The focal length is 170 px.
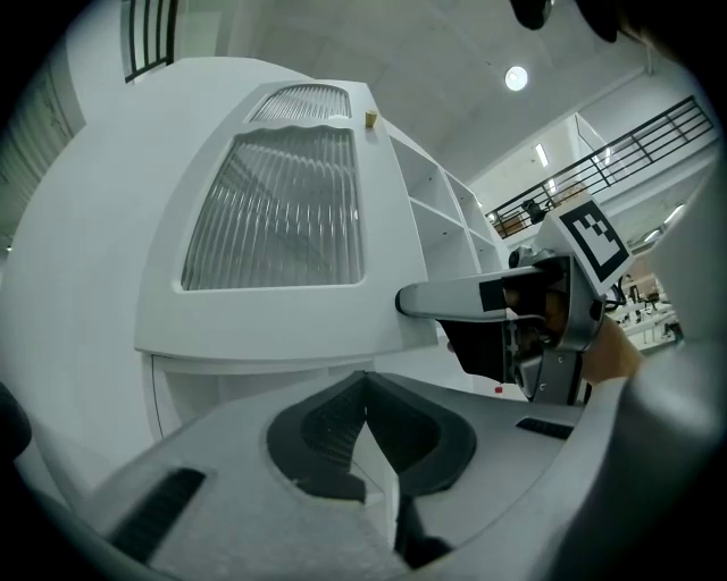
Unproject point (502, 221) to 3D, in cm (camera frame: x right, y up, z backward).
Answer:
(342.9, 166.8, -341.4)

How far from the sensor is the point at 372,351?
13.7cm

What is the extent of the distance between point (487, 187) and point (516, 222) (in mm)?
1245

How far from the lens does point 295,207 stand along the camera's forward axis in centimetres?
15.9

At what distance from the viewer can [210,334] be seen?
0.108 meters

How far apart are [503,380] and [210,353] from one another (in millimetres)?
254

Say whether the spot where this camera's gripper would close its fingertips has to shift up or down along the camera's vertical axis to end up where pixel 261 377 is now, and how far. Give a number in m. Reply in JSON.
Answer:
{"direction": "down", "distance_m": 0.142}

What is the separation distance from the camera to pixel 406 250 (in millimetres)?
160

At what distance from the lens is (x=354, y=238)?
0.163m

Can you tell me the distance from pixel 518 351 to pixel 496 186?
5451 millimetres

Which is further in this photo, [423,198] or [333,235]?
[423,198]

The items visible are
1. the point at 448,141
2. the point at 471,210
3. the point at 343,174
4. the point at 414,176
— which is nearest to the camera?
the point at 343,174

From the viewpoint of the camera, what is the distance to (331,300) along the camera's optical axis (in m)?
0.137

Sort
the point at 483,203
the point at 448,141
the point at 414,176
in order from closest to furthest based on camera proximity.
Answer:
1. the point at 414,176
2. the point at 448,141
3. the point at 483,203

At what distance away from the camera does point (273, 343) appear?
0.119 m

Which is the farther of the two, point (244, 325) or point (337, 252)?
point (337, 252)

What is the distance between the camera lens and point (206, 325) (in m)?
0.109

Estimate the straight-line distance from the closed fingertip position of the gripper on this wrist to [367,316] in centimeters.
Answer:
4.4

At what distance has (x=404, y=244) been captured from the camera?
0.529ft

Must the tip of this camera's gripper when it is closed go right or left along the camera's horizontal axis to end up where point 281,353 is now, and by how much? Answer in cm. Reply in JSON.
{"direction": "left", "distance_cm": 7.2}

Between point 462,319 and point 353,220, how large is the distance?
0.135 meters

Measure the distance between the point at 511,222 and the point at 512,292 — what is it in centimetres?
496.5

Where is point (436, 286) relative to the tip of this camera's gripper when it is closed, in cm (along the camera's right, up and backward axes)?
(4.4, 5.5, -0.7)

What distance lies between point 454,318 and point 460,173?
16.770 ft

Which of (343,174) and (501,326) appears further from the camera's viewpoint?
(343,174)

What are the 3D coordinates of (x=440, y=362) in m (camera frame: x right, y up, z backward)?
(0.302, -0.294, -0.619)

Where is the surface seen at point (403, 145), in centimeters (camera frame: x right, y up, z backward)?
(14.2, 51.6, -50.2)
